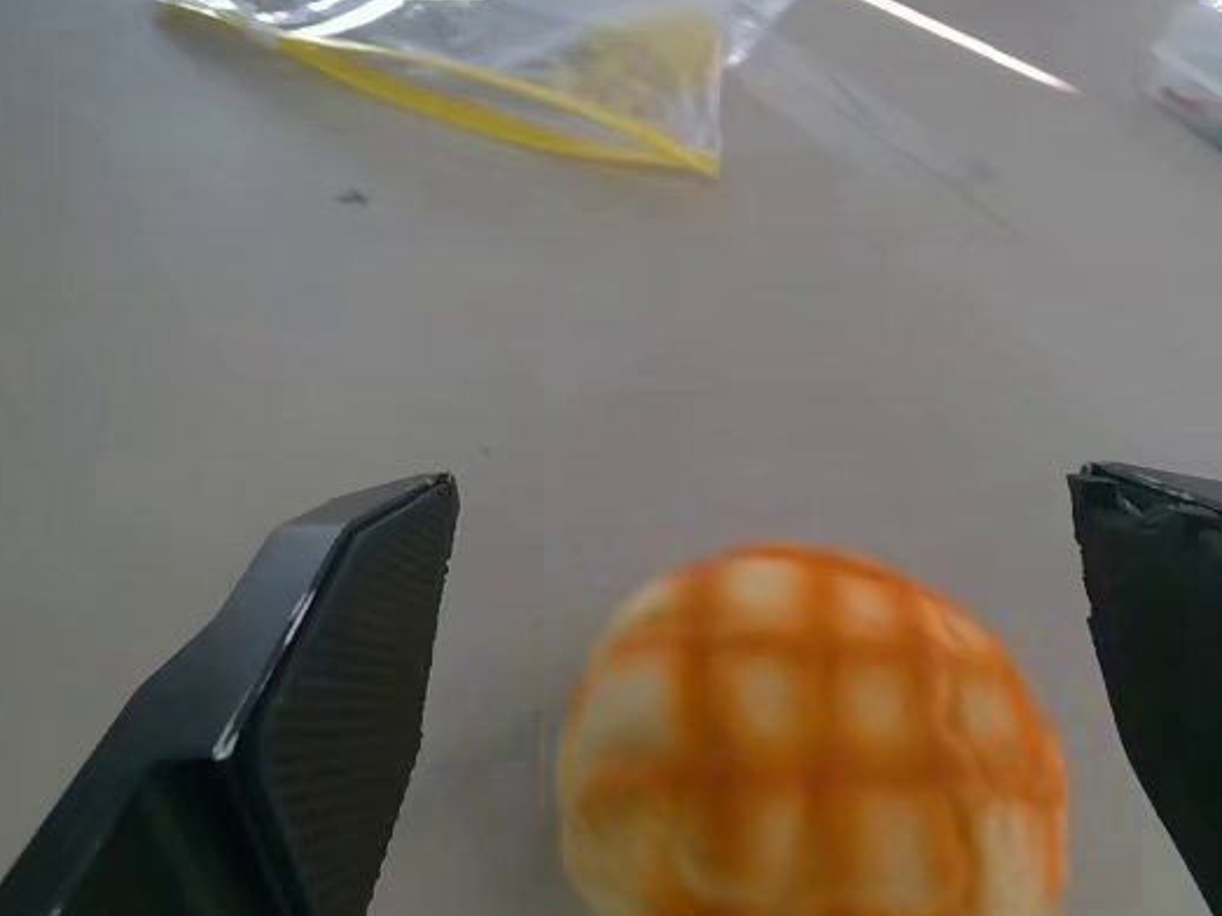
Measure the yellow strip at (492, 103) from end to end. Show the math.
Physical span ≈ 16.4 cm
Edge pixels: (274, 38), (715, 170)
Span in pixels = sqrt((715 - 274)^2 + (170 - 38)^2) = 460 px
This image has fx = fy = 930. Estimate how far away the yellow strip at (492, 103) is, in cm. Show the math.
Depth = focal length * physical span / span in pixels = 930 * 16.4 / 460 = 33.2 cm
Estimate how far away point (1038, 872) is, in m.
0.144
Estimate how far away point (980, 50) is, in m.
0.513
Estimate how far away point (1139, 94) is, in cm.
52.2
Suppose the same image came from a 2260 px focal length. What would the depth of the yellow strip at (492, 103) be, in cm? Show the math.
Depth = focal length * physical span / span in pixels = 2260 * 16.4 / 460 = 80.6 cm
